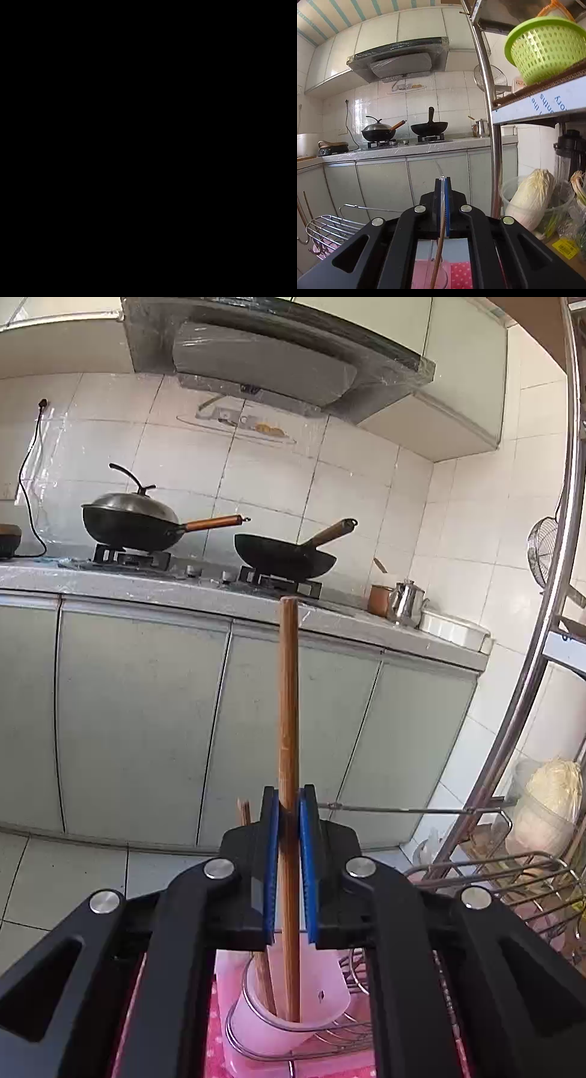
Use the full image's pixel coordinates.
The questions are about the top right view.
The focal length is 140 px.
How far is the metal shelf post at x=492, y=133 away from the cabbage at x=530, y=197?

Estimated: 22.2 cm.

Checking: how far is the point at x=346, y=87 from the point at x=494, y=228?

That's roughly 180.5 cm.

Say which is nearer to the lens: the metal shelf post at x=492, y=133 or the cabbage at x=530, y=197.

The cabbage is closest.

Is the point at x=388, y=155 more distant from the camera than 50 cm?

yep

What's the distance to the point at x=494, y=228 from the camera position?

I'd say 6.7 cm.

